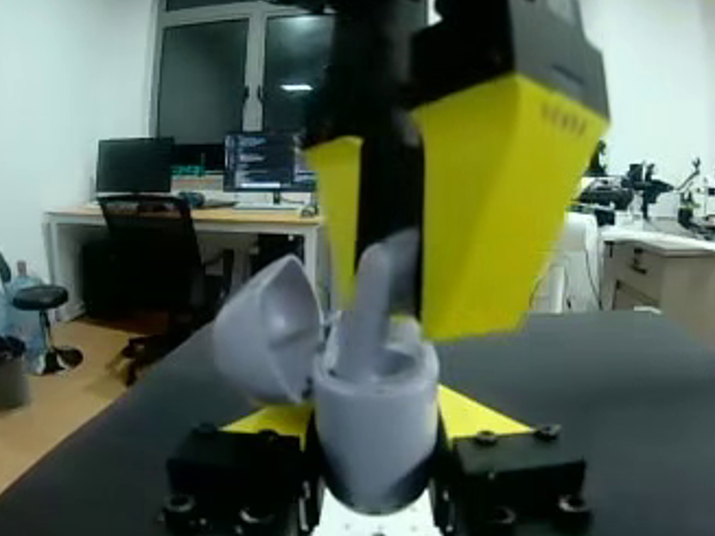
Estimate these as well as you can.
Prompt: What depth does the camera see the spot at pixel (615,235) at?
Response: about 1.47m

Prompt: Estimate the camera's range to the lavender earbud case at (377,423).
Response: about 0.08m

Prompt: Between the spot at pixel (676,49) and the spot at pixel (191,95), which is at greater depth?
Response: the spot at pixel (191,95)

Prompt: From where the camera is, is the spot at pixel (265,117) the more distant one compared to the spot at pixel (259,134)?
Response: yep

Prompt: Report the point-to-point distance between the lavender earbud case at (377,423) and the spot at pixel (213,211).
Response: about 2.44m

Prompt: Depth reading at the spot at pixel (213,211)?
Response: about 2.37m

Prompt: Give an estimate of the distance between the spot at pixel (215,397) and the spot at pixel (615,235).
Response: about 1.51m

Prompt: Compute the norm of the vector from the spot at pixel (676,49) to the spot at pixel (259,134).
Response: about 2.71m

